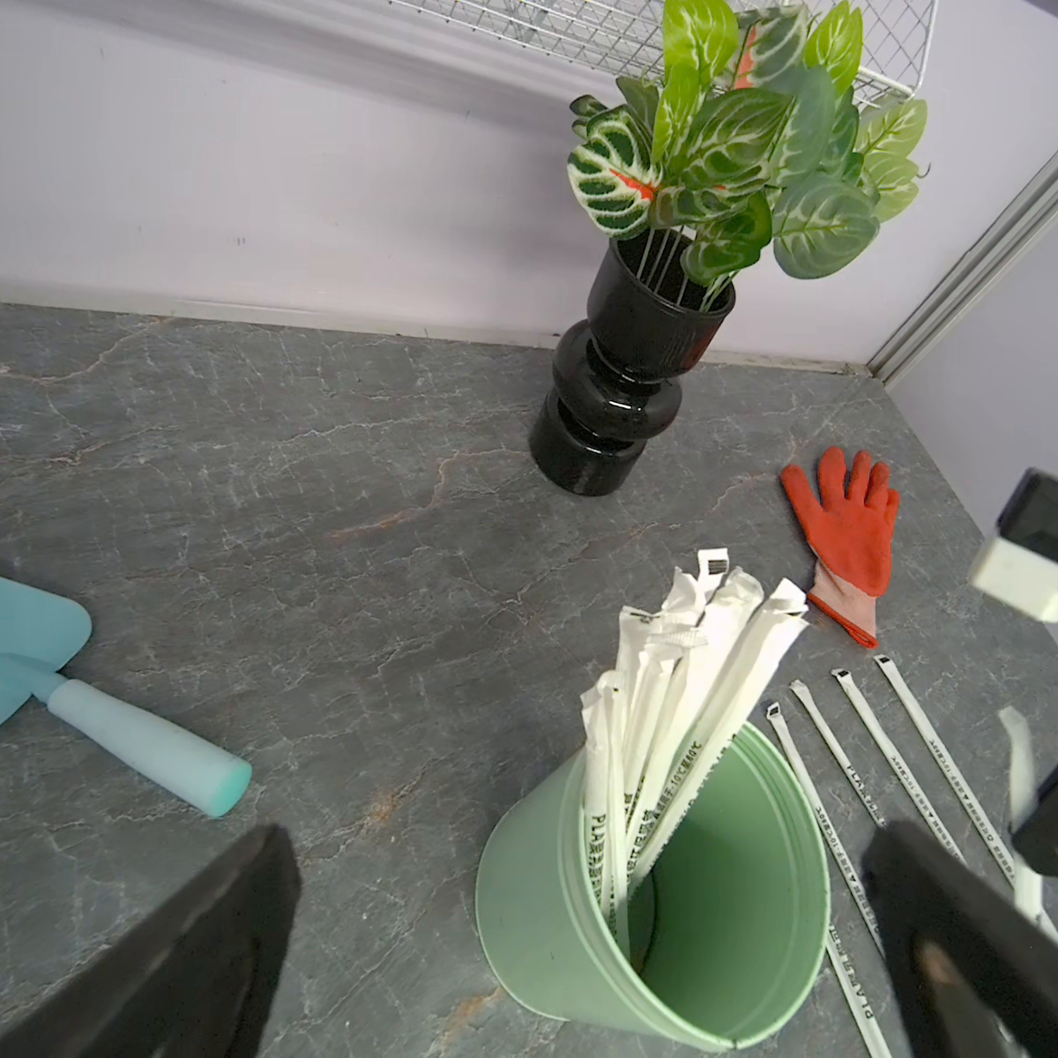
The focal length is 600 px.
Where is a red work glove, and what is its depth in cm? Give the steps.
Location: (847, 523)
Opposite edges: (830, 447), (877, 645)
Size in the image = sqrt((877 - 830)^2 + (645 - 447)^2) = 204 px
Real size ≈ 20.8 cm
Depth = focal length * real size / size in the image = 600 * 20.8 / 204 = 61.2 cm
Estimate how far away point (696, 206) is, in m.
0.278
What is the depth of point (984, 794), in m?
0.477
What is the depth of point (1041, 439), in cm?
66.5
